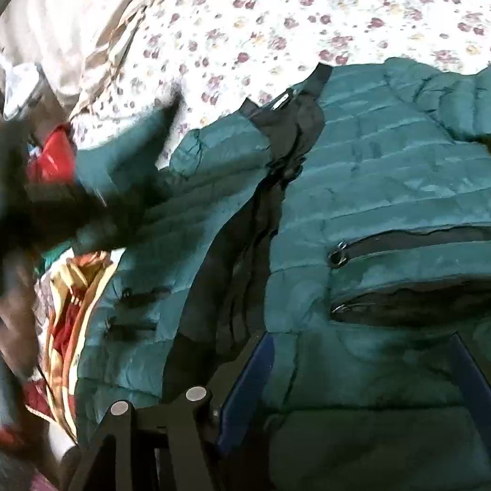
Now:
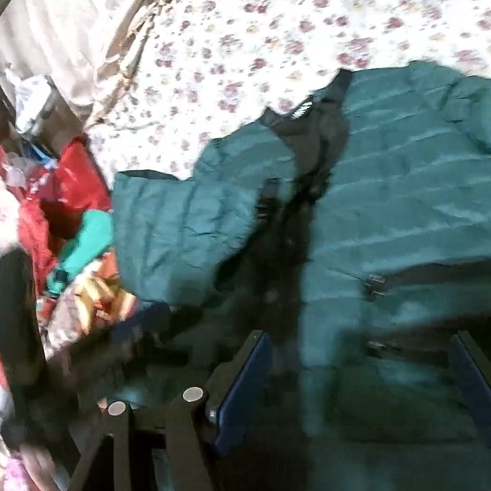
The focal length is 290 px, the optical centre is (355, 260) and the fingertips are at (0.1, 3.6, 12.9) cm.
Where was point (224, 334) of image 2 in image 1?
[190, 302]
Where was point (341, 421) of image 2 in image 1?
[307, 387]
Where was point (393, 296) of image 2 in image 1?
[359, 263]
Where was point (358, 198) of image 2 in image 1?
[330, 178]
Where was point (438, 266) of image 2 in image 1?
[405, 233]
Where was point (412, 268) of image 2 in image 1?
[378, 236]
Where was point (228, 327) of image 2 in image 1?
[195, 297]
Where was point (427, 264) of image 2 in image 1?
[394, 232]
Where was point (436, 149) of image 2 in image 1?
[408, 135]
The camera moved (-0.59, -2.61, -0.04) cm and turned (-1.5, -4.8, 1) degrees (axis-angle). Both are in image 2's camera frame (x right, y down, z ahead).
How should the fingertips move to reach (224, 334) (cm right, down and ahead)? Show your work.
In image 1: (190, 302)
Lens distortion: significant, but it mostly cancels in the depth
With the camera's turn undone = (190, 302) rotated by (1.5, 4.8, -1) degrees = (222, 295)
Parallax in y = 295 − 334 = -39 px
Pixels from centre = 295 − 260 = 35 px
Depth = (focal length × move down − pixels from centre × move ahead) ÷ parallax = (290 × (-2.61) − 35 × (-0.04)) ÷ (-39) = (-756.9 − (-1.4)) ÷ (-39) = -755.5 ÷ (-39) = 19.4 cm
Right of the camera ≈ -9.7 cm
Down from the camera ≈ 5.5 cm
From the fingertips = (right, down, depth) − fingertips = (-9.7, 5.5, 19.4) − (0.1, 3.6, 12.9) = (-9.8, 1.9, 6.5) cm
Between the fingers? no
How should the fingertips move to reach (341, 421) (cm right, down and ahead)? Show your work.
In image 1: (307, 387)
Lens distortion: too large to triangulate
Depth ≈ 14.5 cm
Right of the camera ≈ -0.8 cm
Down from the camera ≈ 9.1 cm
From the fingertips = (right, down, depth) − fingertips = (-0.8, 9.1, 14.5) − (0.1, 3.6, 12.9) = (-0.9, 5.5, 1.6) cm
Between the fingers? no
